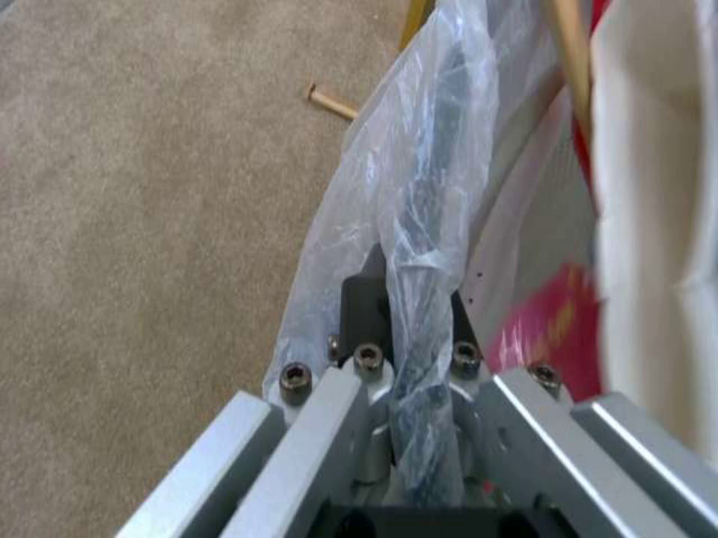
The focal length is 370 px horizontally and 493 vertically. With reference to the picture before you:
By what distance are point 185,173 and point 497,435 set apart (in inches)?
19.13

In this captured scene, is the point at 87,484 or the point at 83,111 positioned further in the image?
the point at 83,111

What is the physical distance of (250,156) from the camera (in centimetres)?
50.6

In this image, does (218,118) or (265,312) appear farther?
(218,118)

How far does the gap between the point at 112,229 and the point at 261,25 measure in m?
0.348

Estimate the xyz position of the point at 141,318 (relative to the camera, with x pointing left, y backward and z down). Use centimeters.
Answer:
(24.0, -40.1, 3.8)

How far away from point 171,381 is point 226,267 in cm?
11.4

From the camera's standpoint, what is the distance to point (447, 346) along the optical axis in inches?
4.04

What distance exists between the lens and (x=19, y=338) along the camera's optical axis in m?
0.372

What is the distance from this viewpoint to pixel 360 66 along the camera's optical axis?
0.612m

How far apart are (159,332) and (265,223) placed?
15.7 cm

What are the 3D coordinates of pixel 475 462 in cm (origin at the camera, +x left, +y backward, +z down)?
(-3.1, -9.7, 3.8)

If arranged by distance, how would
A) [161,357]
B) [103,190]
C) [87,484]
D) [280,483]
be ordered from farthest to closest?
[103,190] → [161,357] → [87,484] → [280,483]

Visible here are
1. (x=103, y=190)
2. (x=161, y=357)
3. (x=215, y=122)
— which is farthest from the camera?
(x=215, y=122)

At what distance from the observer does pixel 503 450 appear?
0.085 metres

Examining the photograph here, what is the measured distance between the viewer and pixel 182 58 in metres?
0.546

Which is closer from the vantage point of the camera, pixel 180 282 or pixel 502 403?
pixel 502 403

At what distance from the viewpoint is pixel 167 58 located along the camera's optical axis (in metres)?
0.541

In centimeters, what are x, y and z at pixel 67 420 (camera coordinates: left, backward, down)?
(28.6, -35.4, 10.9)

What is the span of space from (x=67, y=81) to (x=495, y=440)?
2.081ft

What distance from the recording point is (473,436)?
9.7 centimetres

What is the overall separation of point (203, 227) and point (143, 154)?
0.117 m

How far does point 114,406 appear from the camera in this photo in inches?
14.42
